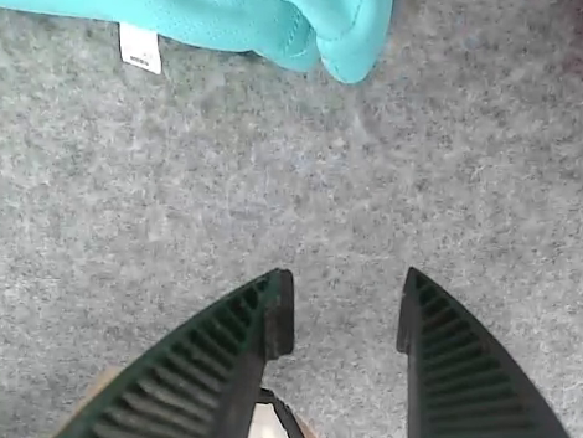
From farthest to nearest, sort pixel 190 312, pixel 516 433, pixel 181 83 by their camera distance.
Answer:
1. pixel 190 312
2. pixel 181 83
3. pixel 516 433

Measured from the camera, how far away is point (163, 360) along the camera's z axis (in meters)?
0.101

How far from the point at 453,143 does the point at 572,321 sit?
0.097 meters

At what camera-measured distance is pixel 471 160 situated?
0.674 ft

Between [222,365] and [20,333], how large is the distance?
0.594 feet

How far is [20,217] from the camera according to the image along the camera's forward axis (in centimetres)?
22.6

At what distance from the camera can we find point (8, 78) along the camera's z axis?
0.203m

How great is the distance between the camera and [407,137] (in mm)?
203

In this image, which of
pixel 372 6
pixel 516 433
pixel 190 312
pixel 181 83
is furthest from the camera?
pixel 190 312

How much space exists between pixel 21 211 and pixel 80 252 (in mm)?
26

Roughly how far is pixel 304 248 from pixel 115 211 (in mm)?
74

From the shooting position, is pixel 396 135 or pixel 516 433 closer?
pixel 516 433

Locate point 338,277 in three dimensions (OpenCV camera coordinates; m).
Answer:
(0.019, 0.024, 0.229)

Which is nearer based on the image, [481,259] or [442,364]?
[442,364]

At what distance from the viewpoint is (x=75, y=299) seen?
0.240 metres

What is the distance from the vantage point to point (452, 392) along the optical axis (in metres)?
0.092

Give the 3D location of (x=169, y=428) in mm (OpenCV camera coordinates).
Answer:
(-18, 31, 87)

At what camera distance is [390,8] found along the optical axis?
163 millimetres

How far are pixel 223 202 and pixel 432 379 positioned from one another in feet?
0.448

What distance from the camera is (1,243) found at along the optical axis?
0.231m

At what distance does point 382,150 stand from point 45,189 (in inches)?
5.07

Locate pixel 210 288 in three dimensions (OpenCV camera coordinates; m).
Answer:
(-0.033, 0.028, 0.234)

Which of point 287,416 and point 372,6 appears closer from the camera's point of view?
point 372,6
